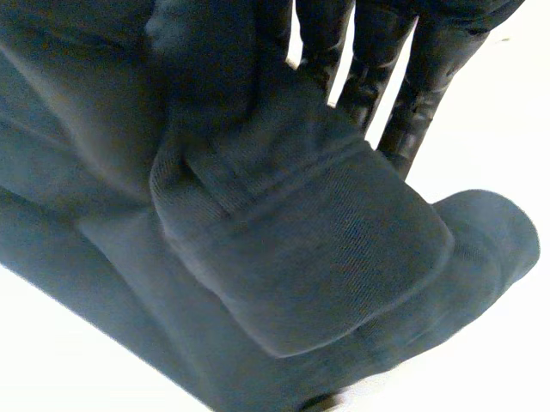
The point at (x=508, y=162) lies at roughly 46 centimeters from the camera.
The point at (x=526, y=15) lies at roughly 42 centimeters from the camera.
The point at (x=528, y=103) lies at roughly 44 centimeters from the camera.
